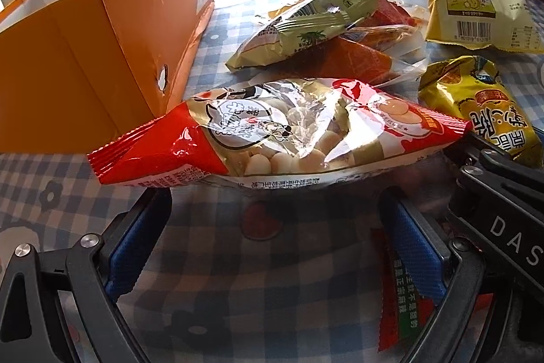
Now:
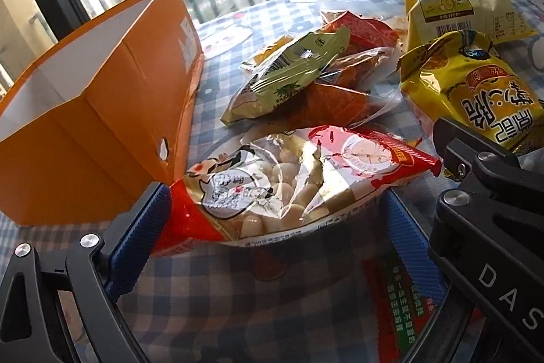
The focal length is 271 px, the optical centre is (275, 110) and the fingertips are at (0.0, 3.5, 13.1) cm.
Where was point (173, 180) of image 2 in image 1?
[169, 109]
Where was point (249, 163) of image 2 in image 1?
[265, 98]
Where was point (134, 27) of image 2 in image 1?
out of view
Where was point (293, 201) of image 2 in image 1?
[313, 145]
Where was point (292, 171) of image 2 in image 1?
[312, 116]
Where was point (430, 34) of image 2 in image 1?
[450, 27]
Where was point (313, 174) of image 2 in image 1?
[338, 121]
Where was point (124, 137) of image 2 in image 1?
[127, 48]
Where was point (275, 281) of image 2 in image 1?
[266, 241]
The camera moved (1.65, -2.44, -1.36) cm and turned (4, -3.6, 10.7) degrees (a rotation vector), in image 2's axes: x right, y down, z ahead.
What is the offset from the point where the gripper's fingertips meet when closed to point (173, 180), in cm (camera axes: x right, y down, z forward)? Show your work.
Same point in image 1: (169, 109)
Lens distortion: too large to triangulate
Depth by eye ≈ 18.4 cm
Right of the camera ≈ -7.5 cm
Down from the camera ≈ 5.1 cm
Offset = (right, down, depth) - fingertips = (-7.5, 5.1, 18.4) - (0.0, 3.5, 13.1) = (-7.5, 1.6, 5.3) cm
Would the fingertips close on that exact spot? no
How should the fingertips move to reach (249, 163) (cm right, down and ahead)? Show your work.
Same point in image 1: (265, 98)
Lens distortion: small
Corrected for the turn = (265, 98) rotated by (-4, 3.6, -10.7) degrees = (282, 117)
Disparity in y = 117 - 163 = -46 px
Pixels from centre = 117 - 110 = 7 px
Depth = (focal length * move down - pixels from centre * move ahead) / disparity = (271 * (-2.44) - 7 * (-1.36)) / (-46) = (-661.24 - (-9.52)) / (-46) = -651.72 / (-46) = 14.2 cm
Right of the camera = (x - centre x) * depth / focal length = (249 - 275) * 14.2 / 271 = -1.4 cm
Down from the camera = (y - centre y) * depth / focal length = (163 - 110) * 14.2 / 271 = 2.8 cm
Offset = (right, down, depth) - fingertips = (-1.4, 2.8, 14.2) - (0.0, 3.5, 13.1) = (-1.4, -0.7, 1.1) cm
Would the fingertips close on that exact spot? maybe
